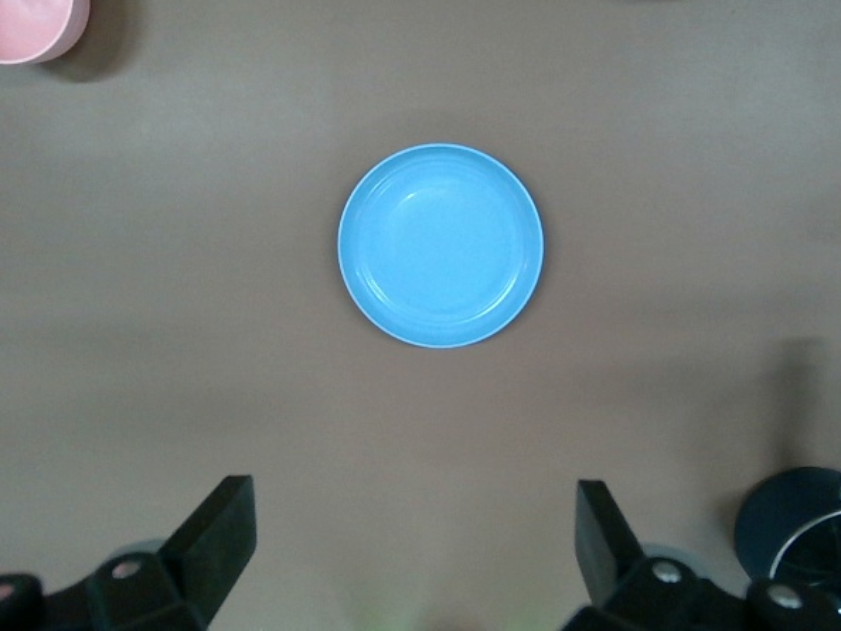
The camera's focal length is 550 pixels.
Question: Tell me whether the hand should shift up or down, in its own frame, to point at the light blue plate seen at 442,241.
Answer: Up.

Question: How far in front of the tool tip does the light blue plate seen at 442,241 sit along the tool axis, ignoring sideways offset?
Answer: Roughly 15.5 in.

